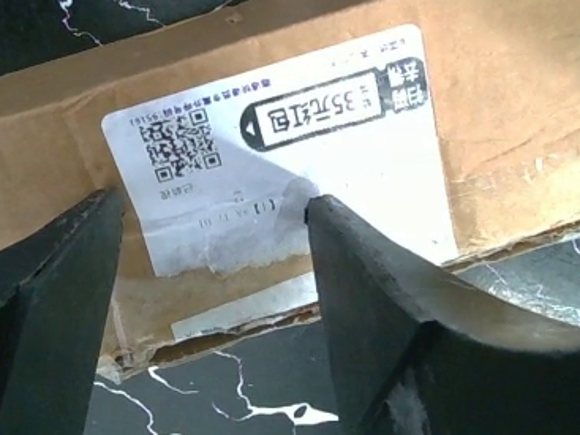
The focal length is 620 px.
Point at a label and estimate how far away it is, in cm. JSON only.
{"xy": [223, 160], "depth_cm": 14.4}
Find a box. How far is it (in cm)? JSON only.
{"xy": [560, 34], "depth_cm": 14.2}
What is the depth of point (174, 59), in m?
0.141
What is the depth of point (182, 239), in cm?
14.9
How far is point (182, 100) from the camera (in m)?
0.139
